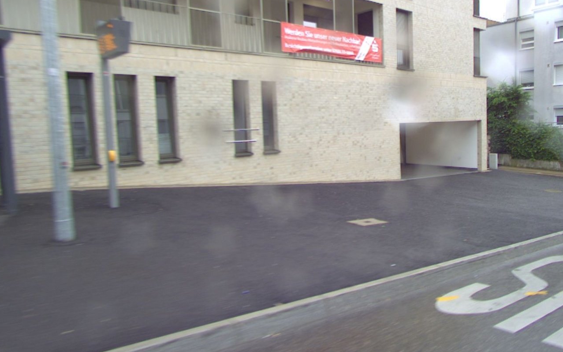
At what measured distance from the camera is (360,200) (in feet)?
36.2

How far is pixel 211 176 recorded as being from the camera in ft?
41.3

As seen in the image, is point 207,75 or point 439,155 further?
point 439,155

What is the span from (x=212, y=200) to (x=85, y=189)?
306 centimetres

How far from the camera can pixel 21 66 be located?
381 inches

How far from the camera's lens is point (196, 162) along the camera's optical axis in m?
12.3

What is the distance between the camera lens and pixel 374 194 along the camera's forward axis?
12421mm

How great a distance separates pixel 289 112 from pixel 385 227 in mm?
6972

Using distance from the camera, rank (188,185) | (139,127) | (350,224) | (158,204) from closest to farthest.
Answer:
(350,224)
(158,204)
(139,127)
(188,185)

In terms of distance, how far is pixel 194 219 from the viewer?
300 inches

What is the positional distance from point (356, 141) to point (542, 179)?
953 centimetres

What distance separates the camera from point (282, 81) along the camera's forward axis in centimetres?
1385

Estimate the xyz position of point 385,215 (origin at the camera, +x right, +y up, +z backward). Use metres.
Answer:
(2.17, -0.79, -9.01)

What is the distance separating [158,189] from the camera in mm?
11097

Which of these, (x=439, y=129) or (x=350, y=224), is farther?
(x=439, y=129)

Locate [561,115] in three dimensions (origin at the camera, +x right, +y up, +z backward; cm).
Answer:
(1853, 386, -2734)

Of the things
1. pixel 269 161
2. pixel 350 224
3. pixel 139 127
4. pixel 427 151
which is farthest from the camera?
pixel 427 151

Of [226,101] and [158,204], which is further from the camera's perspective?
[226,101]

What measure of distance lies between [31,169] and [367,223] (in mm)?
7259

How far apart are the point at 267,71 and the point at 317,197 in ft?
15.0

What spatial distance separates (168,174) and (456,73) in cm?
1460

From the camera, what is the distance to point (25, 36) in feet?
31.8

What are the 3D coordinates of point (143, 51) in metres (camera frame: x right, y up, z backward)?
(-3.43, 2.99, -11.18)
